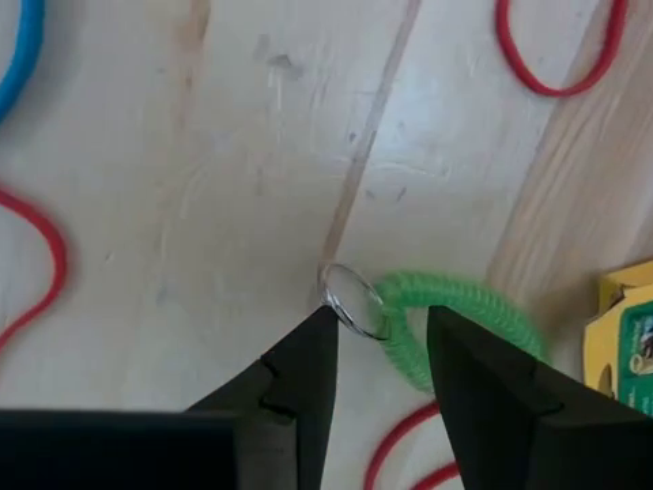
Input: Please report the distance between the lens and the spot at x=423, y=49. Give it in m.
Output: I'd say 0.105 meters.
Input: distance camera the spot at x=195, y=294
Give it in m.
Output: Its depth is about 0.113 meters.
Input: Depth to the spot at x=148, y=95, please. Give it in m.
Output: The spot at x=148, y=95 sits about 0.099 meters away.
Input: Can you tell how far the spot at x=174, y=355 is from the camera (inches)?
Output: The camera is 4.6 inches from the spot at x=174, y=355.
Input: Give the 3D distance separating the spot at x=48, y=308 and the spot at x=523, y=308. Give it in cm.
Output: Roughly 12.7 centimeters.
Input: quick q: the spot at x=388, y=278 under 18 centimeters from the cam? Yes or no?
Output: Yes.
